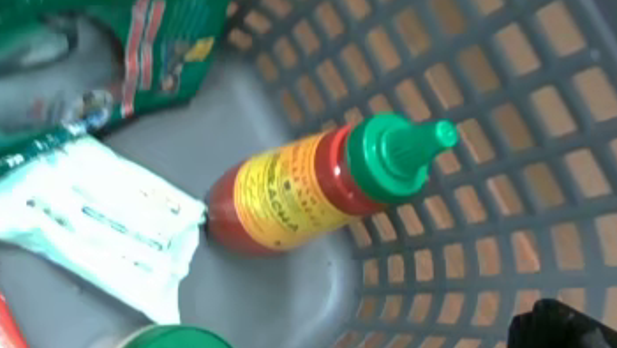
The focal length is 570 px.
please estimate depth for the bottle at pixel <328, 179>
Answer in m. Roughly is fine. About 0.27 m.
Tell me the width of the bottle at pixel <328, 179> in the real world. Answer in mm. About 46 mm.
